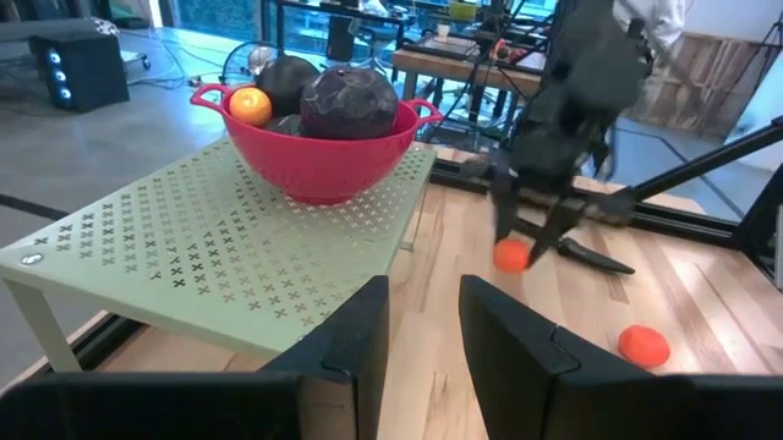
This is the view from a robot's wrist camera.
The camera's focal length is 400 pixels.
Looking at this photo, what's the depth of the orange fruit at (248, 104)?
282 mm

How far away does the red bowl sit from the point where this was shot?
266 mm

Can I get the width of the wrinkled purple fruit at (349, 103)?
65 mm

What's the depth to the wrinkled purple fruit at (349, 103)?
248 mm

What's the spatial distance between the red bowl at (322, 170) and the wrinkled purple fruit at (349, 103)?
48 mm

